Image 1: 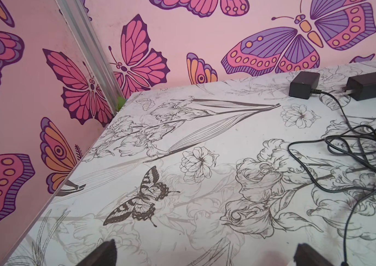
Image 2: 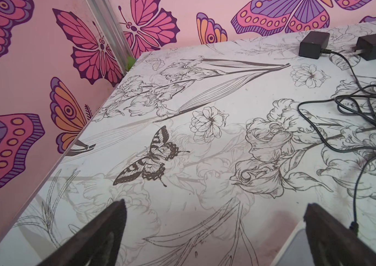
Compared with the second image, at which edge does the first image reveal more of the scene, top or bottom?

top

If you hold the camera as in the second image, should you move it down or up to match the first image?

up

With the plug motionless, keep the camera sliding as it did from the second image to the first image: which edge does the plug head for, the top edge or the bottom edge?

the bottom edge

